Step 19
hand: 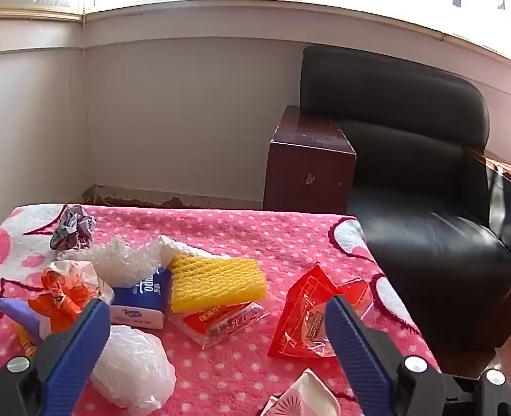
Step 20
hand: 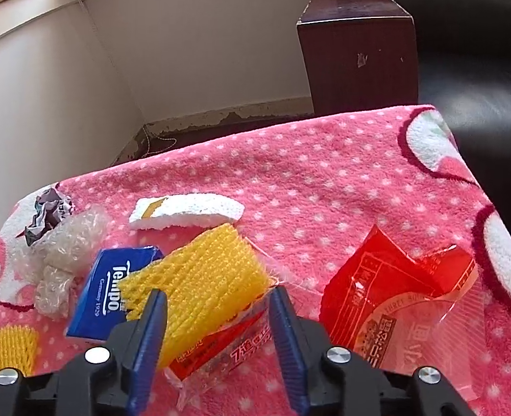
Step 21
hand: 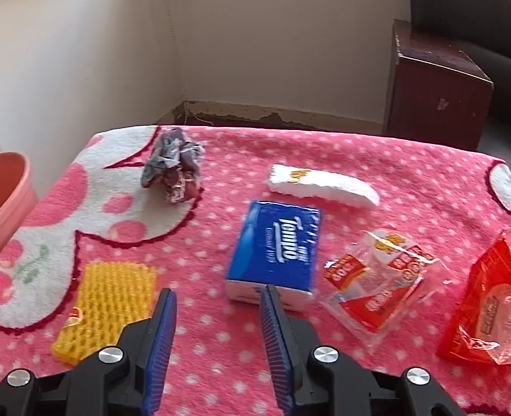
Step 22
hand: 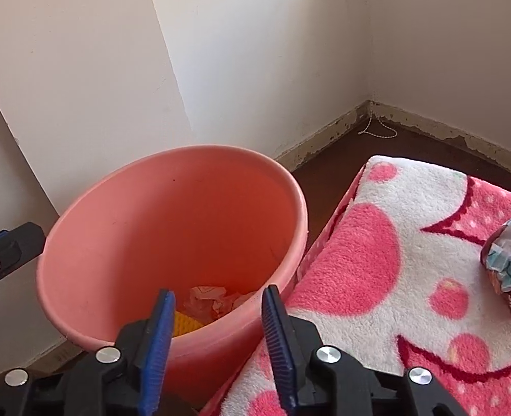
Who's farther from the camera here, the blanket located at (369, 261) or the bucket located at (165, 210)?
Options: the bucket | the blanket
the bucket
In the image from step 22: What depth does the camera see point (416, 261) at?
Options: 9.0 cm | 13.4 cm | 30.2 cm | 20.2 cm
20.2 cm
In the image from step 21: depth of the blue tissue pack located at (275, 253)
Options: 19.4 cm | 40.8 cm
19.4 cm
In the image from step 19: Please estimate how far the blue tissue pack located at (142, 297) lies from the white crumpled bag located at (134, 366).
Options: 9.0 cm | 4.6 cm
9.0 cm
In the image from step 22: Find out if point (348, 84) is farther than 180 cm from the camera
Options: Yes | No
No
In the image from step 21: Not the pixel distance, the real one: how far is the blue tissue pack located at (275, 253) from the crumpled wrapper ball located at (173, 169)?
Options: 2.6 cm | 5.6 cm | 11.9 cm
11.9 cm
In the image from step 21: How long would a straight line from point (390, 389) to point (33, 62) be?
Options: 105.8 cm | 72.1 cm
105.8 cm
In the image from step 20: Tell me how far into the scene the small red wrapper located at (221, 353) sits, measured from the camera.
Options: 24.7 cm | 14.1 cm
14.1 cm
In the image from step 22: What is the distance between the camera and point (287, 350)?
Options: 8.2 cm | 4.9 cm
8.2 cm
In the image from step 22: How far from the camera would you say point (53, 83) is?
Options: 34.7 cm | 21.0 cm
34.7 cm
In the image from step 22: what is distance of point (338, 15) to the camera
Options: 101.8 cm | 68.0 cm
101.8 cm
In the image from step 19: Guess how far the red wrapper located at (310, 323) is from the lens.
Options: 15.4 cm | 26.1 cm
26.1 cm
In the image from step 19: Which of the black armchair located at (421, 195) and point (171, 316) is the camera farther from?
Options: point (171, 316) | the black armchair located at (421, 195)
the black armchair located at (421, 195)
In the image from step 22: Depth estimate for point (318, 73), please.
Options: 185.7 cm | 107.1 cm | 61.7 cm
107.1 cm
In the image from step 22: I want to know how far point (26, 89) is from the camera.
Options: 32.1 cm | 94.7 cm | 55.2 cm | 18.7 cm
32.1 cm
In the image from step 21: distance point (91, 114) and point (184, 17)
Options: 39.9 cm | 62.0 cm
62.0 cm
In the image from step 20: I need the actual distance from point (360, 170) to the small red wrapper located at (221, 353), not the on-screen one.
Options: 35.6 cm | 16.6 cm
16.6 cm
